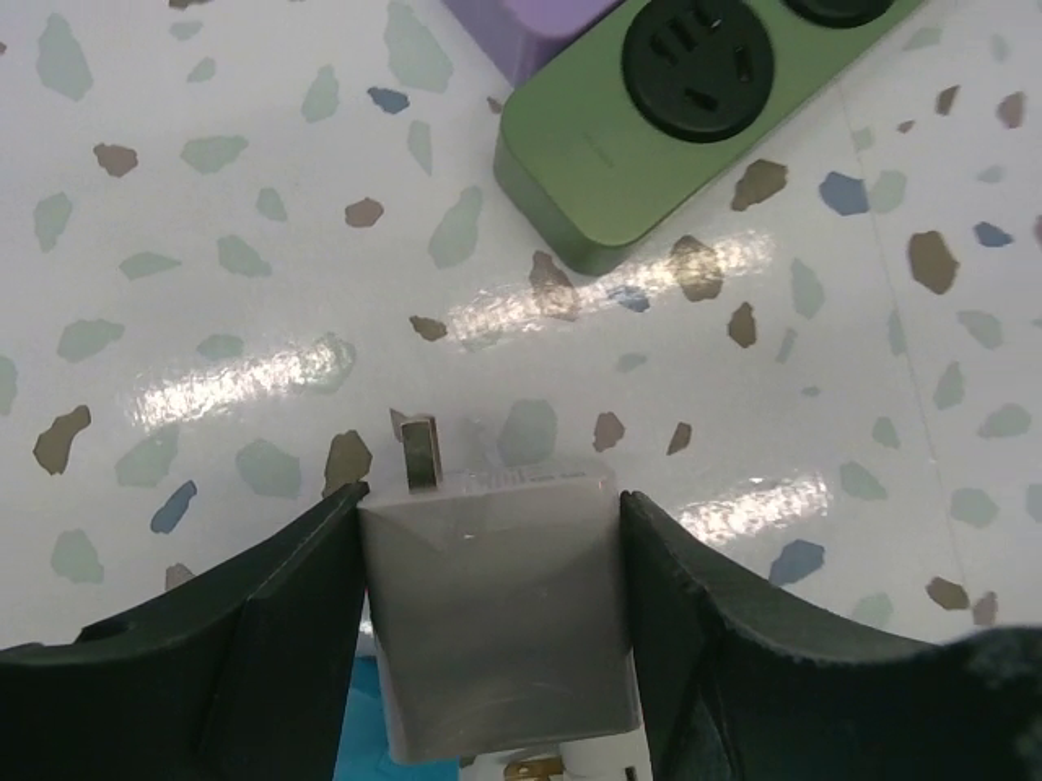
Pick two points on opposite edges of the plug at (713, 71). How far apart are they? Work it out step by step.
Real size ≈ 3.6 cm
Edges: (622, 71), (772, 71)
Size in the image = 772 - 622 = 150 px
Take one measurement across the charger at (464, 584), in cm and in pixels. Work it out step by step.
Real size ≈ 4.9 cm
Edges: (370, 595), (621, 567)
Size in the image = √((621 - 370)² + (595 - 567)²) = 253 px
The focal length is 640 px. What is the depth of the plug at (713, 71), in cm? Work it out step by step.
Distance = focal length · real size / size in the image = 640 · 3.6 / 150 = 15.4 cm
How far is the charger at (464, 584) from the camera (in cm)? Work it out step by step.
Distance = focal length · real size / size in the image = 640 · 4.9 / 253 = 12.4 cm
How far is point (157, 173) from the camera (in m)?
0.166
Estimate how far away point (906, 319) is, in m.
0.183
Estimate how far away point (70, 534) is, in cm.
16.5
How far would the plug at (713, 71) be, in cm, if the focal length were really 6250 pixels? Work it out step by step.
Distance = focal length · real size / size in the image = 6250 · 3.6 / 150 = 150.0 cm
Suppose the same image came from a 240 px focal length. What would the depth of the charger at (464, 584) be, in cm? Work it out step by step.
Distance = focal length · real size / size in the image = 240 · 4.9 / 253 = 4.6 cm
